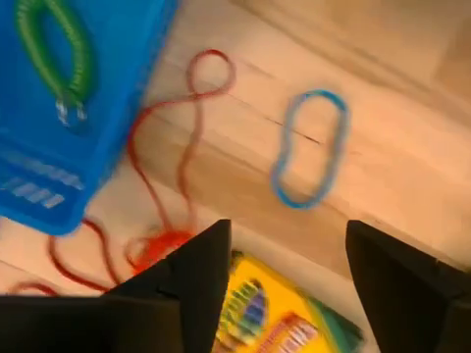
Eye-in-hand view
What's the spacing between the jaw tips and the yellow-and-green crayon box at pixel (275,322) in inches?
4.3 inches
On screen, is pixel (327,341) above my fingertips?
no
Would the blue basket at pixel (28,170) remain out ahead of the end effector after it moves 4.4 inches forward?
no
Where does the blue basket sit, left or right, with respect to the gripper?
left
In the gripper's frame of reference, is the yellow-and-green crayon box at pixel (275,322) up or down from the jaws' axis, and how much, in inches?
3.7 inches down
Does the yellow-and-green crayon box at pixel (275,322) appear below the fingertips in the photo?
yes
